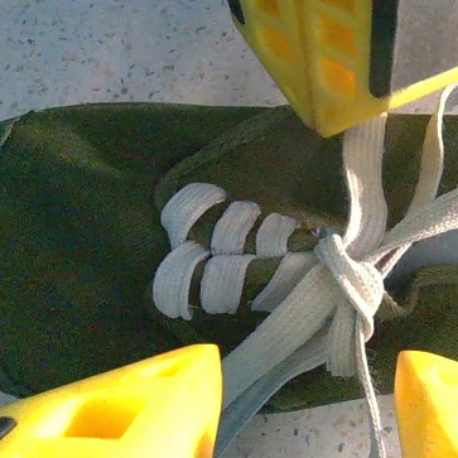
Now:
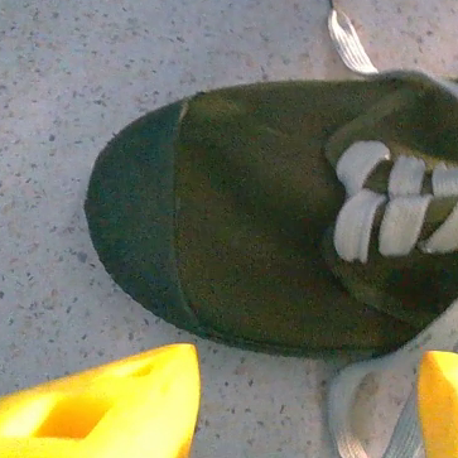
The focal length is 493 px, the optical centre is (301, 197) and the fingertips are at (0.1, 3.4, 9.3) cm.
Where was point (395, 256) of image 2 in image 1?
[221, 314]
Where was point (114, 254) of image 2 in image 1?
out of view
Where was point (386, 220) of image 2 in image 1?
[205, 280]
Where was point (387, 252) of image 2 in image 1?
[211, 311]
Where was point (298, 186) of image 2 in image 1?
[121, 229]
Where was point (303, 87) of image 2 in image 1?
[144, 111]
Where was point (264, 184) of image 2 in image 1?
[88, 225]
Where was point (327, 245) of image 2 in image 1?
[149, 297]
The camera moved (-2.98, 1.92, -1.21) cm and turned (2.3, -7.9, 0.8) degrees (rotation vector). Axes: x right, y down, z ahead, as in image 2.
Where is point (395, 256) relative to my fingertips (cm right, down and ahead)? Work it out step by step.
Same point in image 1: (221, 314)
Lens distortion: small
With the camera's turn undone = (221, 314) rotated by (-2.3, 7.9, -0.8) degrees = (291, 334)
Shift in x = 291 − 395 = -104 px
Pixels from centre = 291 − 301 = -10 px
Depth = (focal length × move right − pixels from centre × move ahead) / shift = (493 × (-2.98) − (-10) × (-1.21)) / (-104) = (-1469.14 − 12.1) / (-104) = -1481.24 / (-104) = 14.2 cm
Right of the camera = (x − centre x) × depth / focal length = (395 − 301) × 14.2 / 493 = 2.7 cm
Down from the camera = (y − centre y) × depth / focal length = (256 − 197) × 14.2 / 493 = 1.7 cm
Offset = (right, down, depth) − fingertips = (2.7, 1.7, 14.2) − (0.1, 3.4, 9.3) = (2.6, -1.7, 4.9) cm
Between the fingers? no
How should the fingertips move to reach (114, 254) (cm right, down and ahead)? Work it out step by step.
Same point in image 1: out of view, so can't triangulate
Estimated depth ≈ 17.1 cm
Right of the camera = (x − centre x) × depth / focal length = (114 − 301) × 17.1 / 493 = -6.5 cm
Down from the camera = (y − centre y) × depth / focal length = (254 − 197) × 17.1 / 493 = 2.0 cm
Offset = (right, down, depth) − fingertips = (-6.5, 2.0, 17.1) − (0.1, 3.4, 9.3) = (-6.6, -1.4, 7.8) cm
Between the fingers? no
